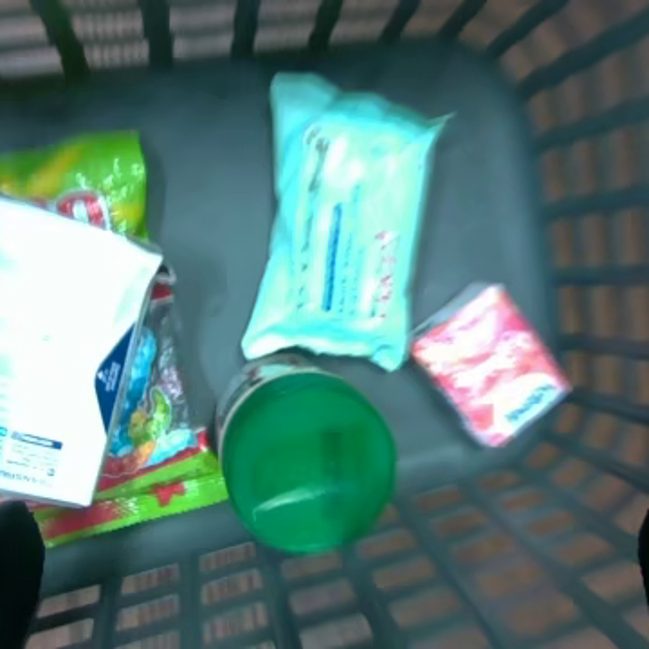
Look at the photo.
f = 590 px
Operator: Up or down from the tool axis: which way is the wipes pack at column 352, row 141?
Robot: Up.
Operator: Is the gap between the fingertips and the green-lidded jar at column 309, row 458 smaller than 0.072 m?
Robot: No.
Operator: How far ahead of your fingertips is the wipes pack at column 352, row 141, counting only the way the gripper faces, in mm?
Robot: Roughly 202 mm.
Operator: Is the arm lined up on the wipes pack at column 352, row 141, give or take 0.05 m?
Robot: Yes.
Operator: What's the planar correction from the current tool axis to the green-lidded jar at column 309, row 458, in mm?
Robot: Left by 12 mm; down by 65 mm.
